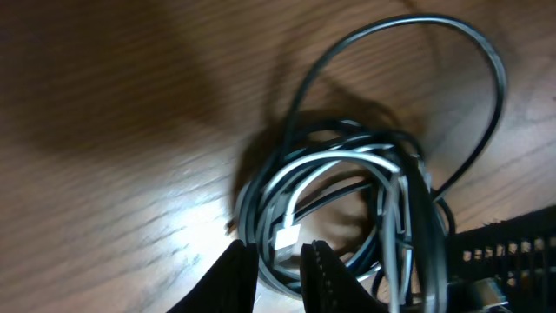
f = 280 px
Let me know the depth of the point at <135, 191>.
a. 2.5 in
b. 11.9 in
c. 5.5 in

c

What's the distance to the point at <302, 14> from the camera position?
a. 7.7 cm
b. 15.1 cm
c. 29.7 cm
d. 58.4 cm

b

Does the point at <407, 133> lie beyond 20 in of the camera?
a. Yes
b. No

b

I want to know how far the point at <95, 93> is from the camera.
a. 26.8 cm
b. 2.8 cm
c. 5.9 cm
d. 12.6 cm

d

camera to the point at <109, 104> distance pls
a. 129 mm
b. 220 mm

a

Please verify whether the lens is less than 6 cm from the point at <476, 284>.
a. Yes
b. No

b

